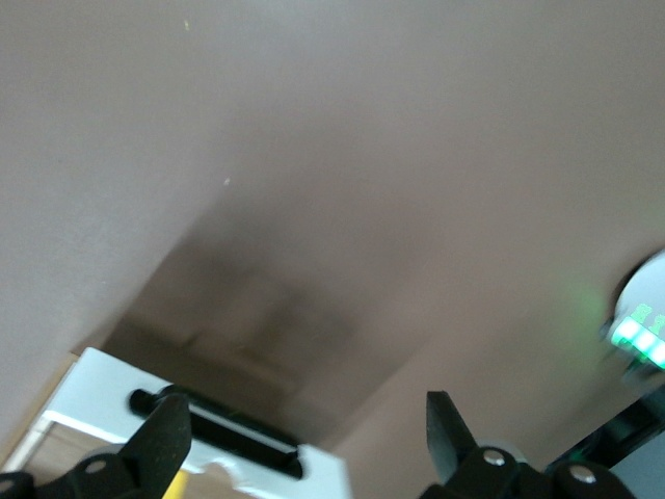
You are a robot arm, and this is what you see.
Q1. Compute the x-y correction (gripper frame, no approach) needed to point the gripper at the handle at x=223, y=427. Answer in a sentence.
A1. It's 10.1 cm to the left and 15.0 cm down.

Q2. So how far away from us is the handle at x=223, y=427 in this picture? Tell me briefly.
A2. 41.1 cm from the camera.

